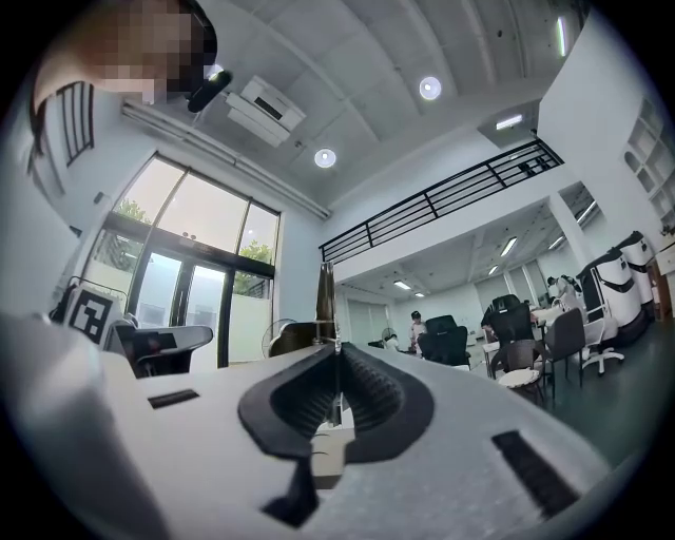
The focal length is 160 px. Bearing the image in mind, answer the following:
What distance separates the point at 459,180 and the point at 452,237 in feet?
4.59

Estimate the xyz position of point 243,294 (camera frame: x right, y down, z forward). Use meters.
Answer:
(-1.904, 0.584, 2.878)

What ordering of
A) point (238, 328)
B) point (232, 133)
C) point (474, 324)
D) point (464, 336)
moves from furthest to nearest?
1. point (474, 324)
2. point (232, 133)
3. point (238, 328)
4. point (464, 336)

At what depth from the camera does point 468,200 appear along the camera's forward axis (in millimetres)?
2460

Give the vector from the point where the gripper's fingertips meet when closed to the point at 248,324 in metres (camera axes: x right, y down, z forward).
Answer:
(-1.713, 1.072, 2.598)

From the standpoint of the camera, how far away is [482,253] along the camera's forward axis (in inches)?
132.05

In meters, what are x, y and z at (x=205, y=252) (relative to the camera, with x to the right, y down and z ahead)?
(-2.498, -0.246, 2.467)

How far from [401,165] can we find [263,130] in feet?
11.27

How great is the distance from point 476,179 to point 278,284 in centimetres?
463.7

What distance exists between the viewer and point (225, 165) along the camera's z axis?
9.770 feet

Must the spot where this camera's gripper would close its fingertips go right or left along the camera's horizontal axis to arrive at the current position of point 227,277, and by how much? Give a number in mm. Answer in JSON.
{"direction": "left", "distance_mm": 2107}

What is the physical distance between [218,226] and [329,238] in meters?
2.90

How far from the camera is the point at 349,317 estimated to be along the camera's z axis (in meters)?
4.77

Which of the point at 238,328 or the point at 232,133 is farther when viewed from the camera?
the point at 232,133

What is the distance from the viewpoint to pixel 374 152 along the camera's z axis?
13.211 ft

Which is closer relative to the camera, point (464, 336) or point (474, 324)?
point (464, 336)

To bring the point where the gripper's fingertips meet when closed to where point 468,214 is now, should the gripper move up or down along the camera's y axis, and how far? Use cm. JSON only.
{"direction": "up", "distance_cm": 92.5}

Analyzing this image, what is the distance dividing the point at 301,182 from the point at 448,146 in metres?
4.37

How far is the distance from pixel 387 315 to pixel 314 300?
4.32m

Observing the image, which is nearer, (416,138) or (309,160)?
(416,138)

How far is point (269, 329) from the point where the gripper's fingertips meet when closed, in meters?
3.38

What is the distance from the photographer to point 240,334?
2.52 metres

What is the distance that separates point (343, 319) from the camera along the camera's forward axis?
4411 millimetres

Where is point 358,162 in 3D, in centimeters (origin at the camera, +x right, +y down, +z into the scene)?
(60.9, -316.2, 437.0)

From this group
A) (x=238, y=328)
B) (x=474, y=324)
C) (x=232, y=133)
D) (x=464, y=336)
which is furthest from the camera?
(x=474, y=324)

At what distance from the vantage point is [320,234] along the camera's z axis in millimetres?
4913

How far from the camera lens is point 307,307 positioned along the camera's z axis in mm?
3579
